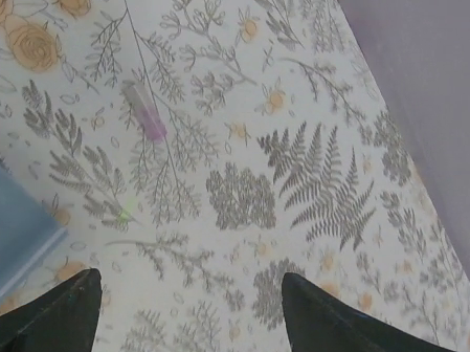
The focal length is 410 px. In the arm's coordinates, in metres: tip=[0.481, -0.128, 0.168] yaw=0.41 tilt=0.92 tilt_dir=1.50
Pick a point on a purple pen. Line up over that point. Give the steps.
Purple pen: at (135, 92)
Where the gripper would land: (78, 242)
Error right in the picture ≈ 0.039 m
Error up in the picture ≈ 0.101 m
Picture right, in the arm's axes = (cos(yaw), sin(yaw)) = (cos(0.41), sin(0.41)) = (0.917, 0.399)
Picture up, in the arm's axes = (-sin(yaw), cos(yaw)) = (-0.399, 0.917)
Move = error right × picture right + error up × picture up = 0.039 × (0.917, 0.399) + 0.101 × (-0.399, 0.917) = (-0.005, 0.108) m
Goal = tip + move = (0.481, -0.128) + (-0.005, 0.108) = (0.476, -0.020) m
Length of the move = √((-0.005)² + 0.108²) = 0.108 m
Lined up to begin with (within 0.02 m)? 0.108 ≥ 0.02, so no
